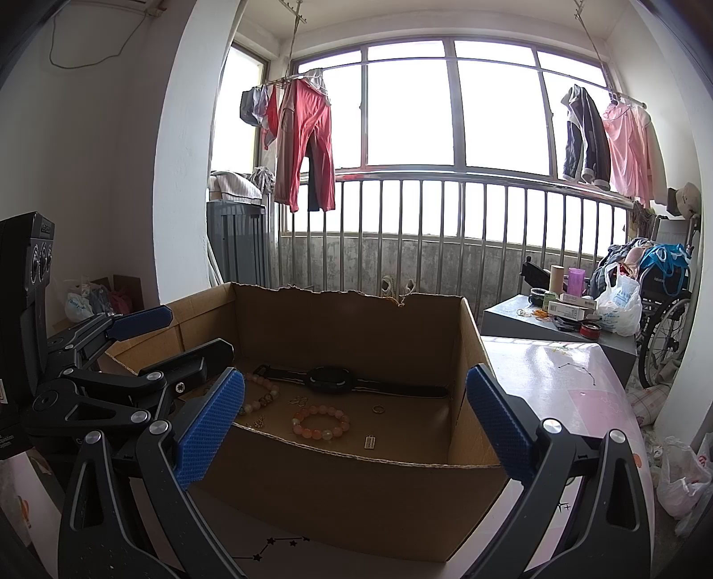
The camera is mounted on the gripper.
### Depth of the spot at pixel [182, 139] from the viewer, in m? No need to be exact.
0.85 meters.

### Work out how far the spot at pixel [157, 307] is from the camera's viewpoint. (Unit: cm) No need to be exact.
20 centimeters.

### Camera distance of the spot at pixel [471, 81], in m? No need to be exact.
1.53 meters.

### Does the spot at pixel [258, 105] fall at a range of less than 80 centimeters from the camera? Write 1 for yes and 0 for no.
0

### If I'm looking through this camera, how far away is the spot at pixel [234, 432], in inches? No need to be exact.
5 inches.

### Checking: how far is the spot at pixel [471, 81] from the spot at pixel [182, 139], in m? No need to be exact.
2.07 meters.

